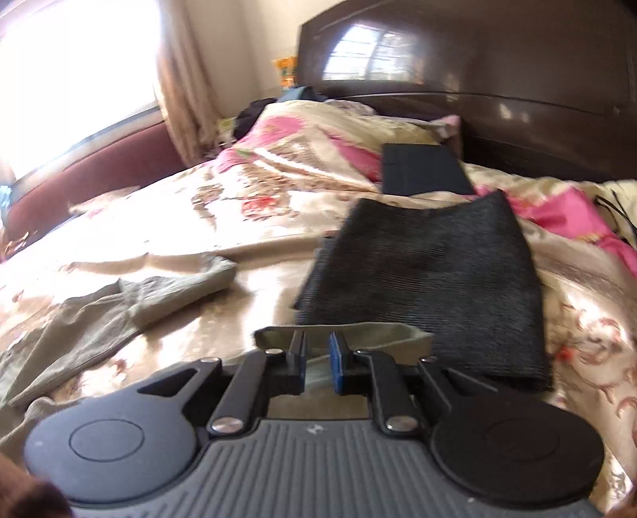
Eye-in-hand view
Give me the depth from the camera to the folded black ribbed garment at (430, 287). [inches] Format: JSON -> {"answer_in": 9}
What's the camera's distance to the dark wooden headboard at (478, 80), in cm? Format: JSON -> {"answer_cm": 50}
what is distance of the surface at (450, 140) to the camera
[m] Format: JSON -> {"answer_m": 0.60}
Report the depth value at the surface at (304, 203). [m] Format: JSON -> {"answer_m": 0.51}
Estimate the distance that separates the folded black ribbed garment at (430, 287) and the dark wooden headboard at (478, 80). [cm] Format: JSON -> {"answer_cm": 58}
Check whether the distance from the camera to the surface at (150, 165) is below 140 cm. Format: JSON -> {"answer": false}
